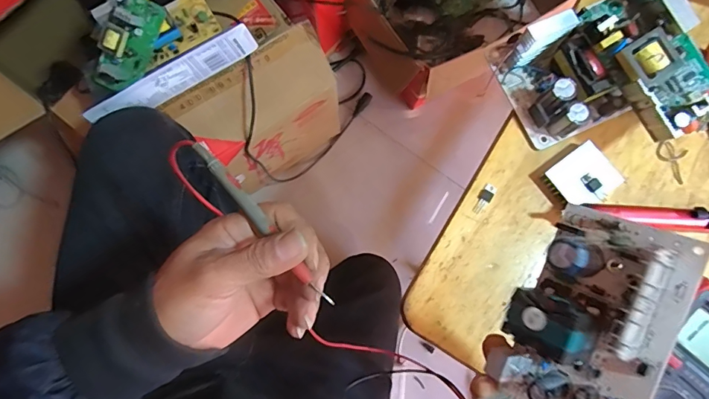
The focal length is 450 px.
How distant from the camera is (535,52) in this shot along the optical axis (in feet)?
1.310

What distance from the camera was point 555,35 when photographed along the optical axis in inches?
15.15

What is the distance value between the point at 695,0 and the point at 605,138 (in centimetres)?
17.5

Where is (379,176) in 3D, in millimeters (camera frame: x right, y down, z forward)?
(57, -52, 1011)

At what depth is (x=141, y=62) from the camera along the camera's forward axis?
60.1 centimetres

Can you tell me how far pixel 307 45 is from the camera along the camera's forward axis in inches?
25.22

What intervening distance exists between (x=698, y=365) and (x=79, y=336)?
1.452 ft

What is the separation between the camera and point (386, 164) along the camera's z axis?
1.015 m

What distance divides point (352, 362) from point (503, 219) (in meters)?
0.290

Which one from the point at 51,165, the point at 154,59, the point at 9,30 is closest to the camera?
the point at 154,59

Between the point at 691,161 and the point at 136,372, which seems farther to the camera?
the point at 691,161

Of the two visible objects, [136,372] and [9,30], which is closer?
[136,372]

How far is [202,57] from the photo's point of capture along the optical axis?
57.5 cm

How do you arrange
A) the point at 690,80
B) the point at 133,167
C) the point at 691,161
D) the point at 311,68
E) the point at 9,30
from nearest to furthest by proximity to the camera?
the point at 690,80 → the point at 691,161 → the point at 133,167 → the point at 311,68 → the point at 9,30

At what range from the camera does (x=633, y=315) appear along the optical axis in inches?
8.15

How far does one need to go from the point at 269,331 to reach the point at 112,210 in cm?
23.1

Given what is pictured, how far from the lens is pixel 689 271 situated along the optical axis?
0.713 feet

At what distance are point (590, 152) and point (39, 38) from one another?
1.014 m

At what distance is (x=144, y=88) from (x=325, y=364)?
42.1 centimetres

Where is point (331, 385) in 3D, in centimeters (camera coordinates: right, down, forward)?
(-2.8, 23.1, 55.4)

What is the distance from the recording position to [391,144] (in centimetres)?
101.6

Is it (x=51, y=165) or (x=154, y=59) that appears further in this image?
(x=51, y=165)

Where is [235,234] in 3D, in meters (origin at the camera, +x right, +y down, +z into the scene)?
(-0.081, 0.024, 0.303)
